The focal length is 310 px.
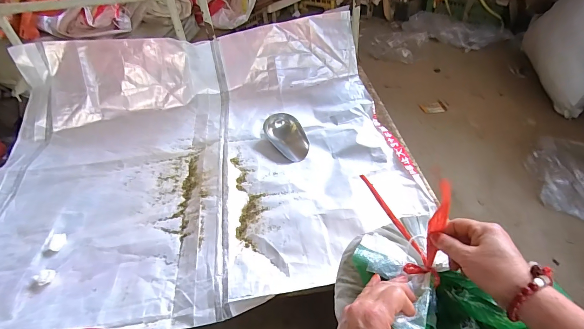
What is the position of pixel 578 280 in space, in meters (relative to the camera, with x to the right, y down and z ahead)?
(0.747, 0.301, 0.816)

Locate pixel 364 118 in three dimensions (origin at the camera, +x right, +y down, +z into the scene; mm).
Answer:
(230, -145, 992)

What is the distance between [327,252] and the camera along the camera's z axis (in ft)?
2.225

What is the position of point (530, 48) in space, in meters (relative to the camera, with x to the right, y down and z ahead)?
(1.175, -0.568, 1.542)

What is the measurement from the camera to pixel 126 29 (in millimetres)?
1288

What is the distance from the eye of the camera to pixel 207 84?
3.706 feet

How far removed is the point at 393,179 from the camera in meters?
0.791

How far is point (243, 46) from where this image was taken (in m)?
1.086

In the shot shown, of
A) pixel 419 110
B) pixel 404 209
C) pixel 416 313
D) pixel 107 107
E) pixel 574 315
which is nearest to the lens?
pixel 574 315

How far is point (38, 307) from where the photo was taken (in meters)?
0.624

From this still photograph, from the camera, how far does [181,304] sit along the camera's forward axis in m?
0.620

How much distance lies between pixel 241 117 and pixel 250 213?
1.325ft

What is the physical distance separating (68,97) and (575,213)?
5.495 feet

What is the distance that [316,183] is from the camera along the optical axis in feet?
2.688

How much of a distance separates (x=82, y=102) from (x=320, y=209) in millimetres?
902

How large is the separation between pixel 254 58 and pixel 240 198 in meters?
0.574

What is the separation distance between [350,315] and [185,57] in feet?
3.317

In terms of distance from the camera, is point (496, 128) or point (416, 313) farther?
point (496, 128)

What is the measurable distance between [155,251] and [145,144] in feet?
1.386

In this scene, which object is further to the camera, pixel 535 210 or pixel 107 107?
pixel 107 107

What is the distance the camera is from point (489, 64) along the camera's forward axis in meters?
1.677

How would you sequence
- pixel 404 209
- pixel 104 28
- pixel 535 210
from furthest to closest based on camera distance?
pixel 104 28 → pixel 535 210 → pixel 404 209

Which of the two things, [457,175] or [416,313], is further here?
[457,175]
